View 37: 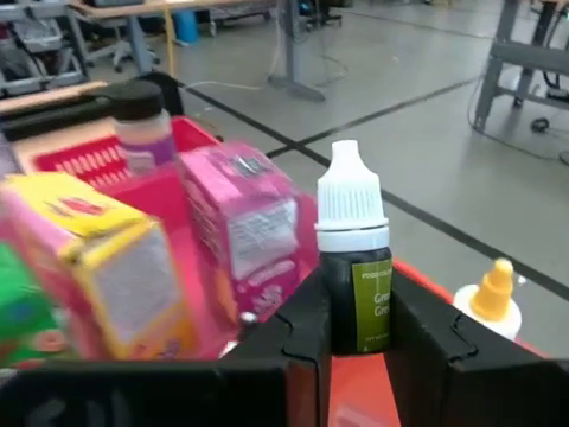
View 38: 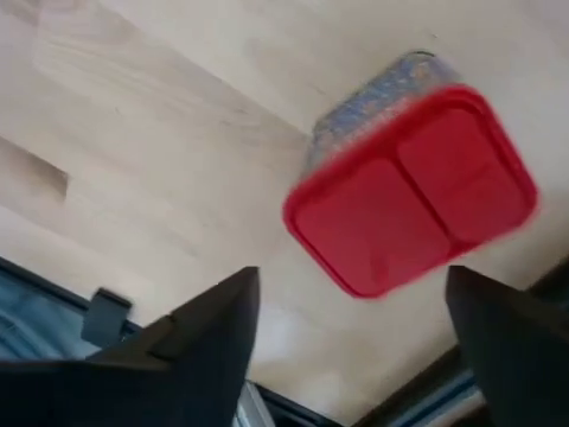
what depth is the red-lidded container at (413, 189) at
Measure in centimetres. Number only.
10
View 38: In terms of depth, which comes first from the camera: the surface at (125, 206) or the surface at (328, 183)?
surface at (328, 183)
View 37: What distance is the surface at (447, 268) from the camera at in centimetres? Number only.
144
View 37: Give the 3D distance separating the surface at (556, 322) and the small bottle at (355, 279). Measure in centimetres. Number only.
147
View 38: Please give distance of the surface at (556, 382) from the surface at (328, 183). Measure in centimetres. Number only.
7
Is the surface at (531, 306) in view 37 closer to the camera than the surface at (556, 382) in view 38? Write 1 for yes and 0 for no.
0
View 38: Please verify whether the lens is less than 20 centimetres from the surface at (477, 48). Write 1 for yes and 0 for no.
1
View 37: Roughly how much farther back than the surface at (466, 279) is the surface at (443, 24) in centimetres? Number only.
351
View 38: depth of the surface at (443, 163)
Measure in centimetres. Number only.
10
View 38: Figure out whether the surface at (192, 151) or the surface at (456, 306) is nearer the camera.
surface at (456, 306)
